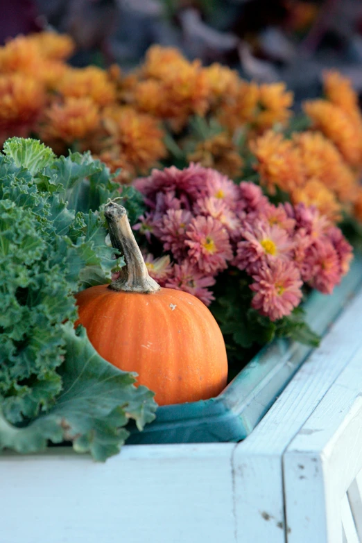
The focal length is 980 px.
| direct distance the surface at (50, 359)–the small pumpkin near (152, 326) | 75 mm |
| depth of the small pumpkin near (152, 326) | 626 mm |
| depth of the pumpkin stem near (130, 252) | 642 mm |
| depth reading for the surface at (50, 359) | 583 mm |
